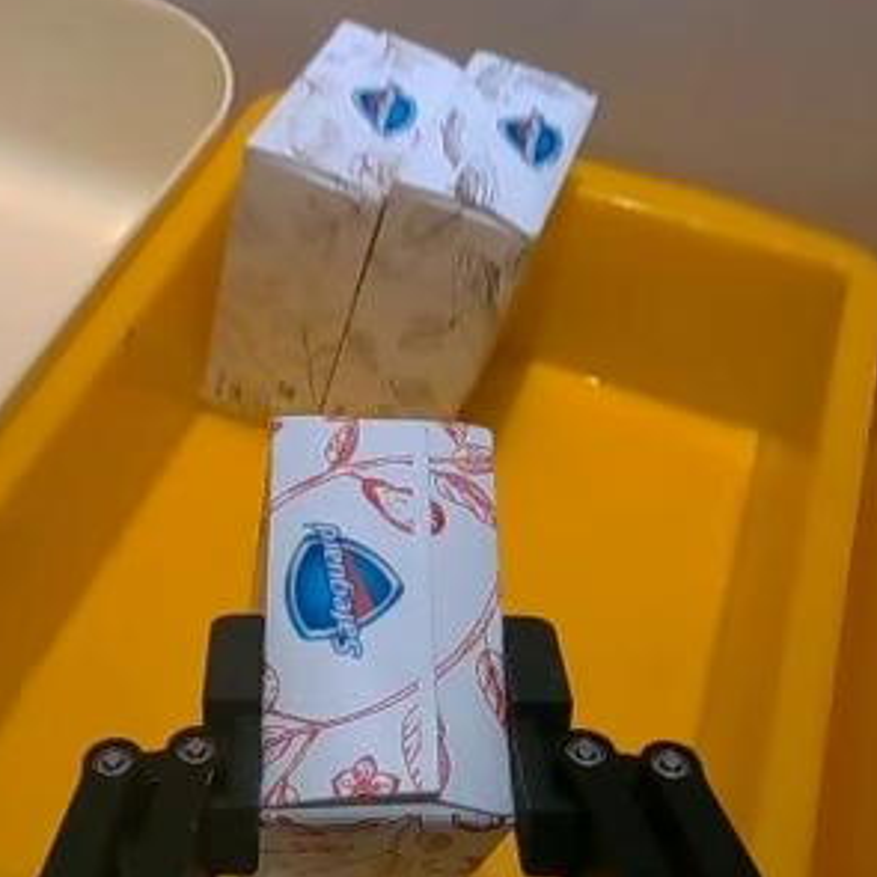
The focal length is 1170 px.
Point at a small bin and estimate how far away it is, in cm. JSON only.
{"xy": [679, 384], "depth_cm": 35.0}
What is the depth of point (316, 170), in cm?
26.7
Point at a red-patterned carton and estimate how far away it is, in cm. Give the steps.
Location: (382, 726)
Opposite edges: (266, 660), (501, 669)
Apparent span = sqrt((501 - 266)**2 + (669 - 660)**2) = 235 px
True span ~ 3.1 cm
Depth = focal length * true span / apparent span = 1170 * 3.1 / 235 = 15.4 cm
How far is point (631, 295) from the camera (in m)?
0.335
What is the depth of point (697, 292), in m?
0.326
